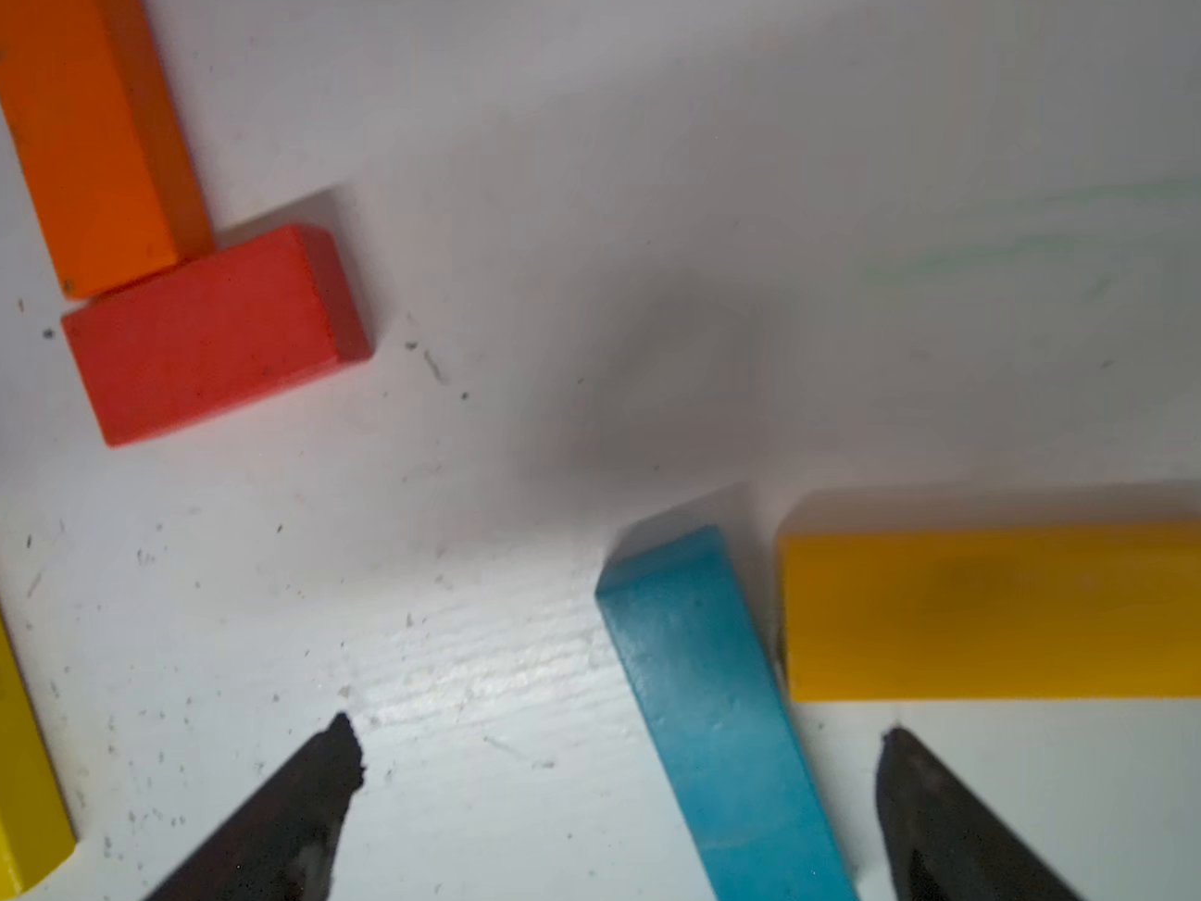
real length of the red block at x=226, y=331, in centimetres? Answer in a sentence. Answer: Based on the photo, the length of the red block at x=226, y=331 is estimated at 6.2 cm.
